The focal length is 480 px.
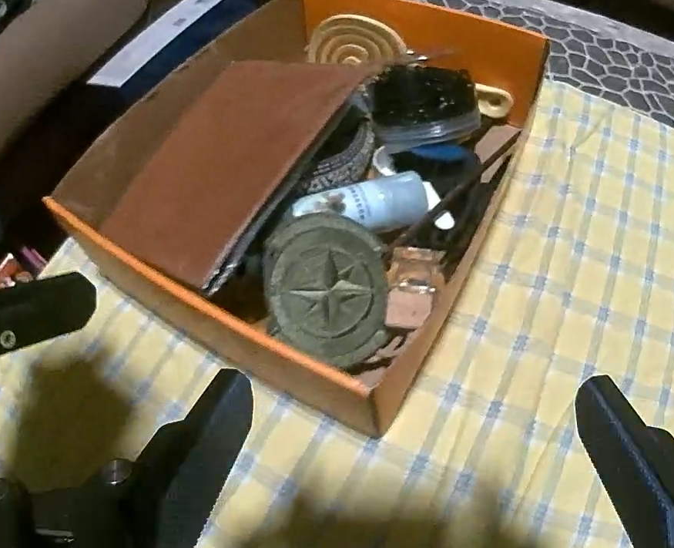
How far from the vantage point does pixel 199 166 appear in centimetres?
29.4

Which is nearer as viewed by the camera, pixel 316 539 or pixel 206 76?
pixel 316 539

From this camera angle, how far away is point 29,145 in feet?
2.300

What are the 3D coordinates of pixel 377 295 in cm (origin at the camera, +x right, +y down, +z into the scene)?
(2.3, 1.2, 26.6)

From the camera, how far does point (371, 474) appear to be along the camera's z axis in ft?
0.819

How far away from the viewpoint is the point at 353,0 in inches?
14.50

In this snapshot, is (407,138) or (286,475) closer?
(286,475)

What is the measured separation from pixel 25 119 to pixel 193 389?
2.170 ft

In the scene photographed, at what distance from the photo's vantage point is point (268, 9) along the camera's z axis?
36.8cm

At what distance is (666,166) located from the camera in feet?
1.126

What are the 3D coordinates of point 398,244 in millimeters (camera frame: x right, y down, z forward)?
(37, -17, 280)

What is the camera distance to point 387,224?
287 mm

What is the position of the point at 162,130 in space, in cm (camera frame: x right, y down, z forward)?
(-13.4, -10.4, 32.9)

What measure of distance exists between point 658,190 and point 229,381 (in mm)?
385

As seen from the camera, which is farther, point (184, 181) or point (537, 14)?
point (537, 14)

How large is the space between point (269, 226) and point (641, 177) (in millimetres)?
313

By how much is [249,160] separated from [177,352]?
0.135 m

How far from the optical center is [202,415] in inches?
3.70

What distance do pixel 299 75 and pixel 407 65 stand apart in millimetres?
85

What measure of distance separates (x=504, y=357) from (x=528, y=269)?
0.068 m

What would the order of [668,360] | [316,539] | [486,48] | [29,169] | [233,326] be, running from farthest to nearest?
[29,169], [486,48], [668,360], [316,539], [233,326]

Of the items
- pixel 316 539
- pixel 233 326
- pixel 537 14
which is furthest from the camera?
pixel 537 14

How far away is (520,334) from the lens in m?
0.281
